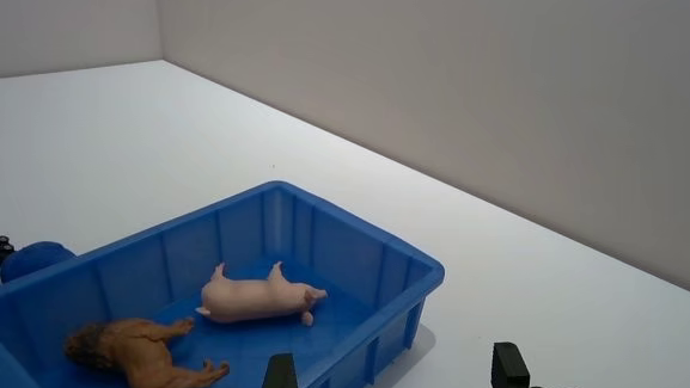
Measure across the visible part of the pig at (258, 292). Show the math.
True size: about 9.6 cm
Edges: (202, 291), (327, 294)
Apparent size = sqrt((327 - 202)^2 + (294 - 291)^2) = 125 px
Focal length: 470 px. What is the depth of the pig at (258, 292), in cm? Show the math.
Distance = focal length * true size / apparent size = 470 * 9.6 / 125 = 36.1 cm
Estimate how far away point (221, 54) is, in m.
0.794
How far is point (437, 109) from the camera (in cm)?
59.8
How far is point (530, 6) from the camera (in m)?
0.486
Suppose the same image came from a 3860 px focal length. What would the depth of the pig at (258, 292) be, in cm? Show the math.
Distance = focal length * true size / apparent size = 3860 * 9.6 / 125 = 296.4 cm
